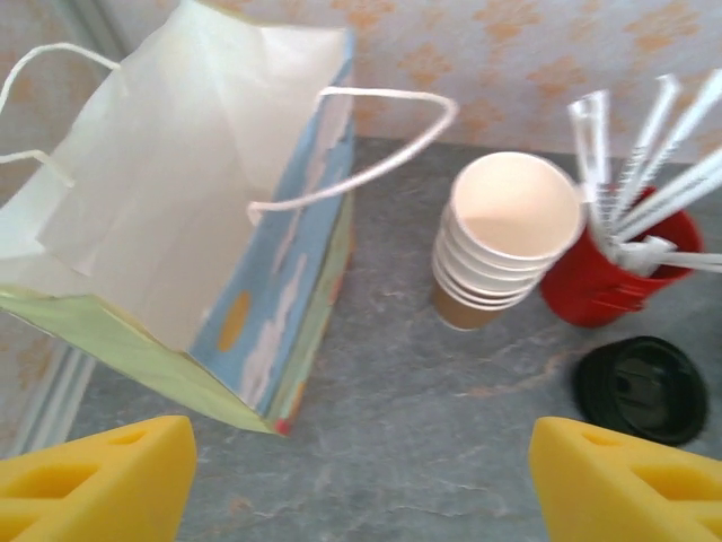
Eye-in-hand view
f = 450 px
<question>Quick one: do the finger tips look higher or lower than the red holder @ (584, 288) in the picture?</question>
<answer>The finger tips are lower in the picture.</answer>
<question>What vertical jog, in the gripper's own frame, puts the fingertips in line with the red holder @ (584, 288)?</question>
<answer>It's 114 mm down.</answer>
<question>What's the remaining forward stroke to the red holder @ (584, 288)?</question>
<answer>Still 285 mm.</answer>
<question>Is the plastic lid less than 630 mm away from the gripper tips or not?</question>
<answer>Yep.</answer>
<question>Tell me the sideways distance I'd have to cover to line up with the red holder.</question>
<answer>Probably 201 mm right.</answer>
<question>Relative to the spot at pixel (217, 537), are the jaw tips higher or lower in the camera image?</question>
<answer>The jaw tips are higher in the camera image.</answer>
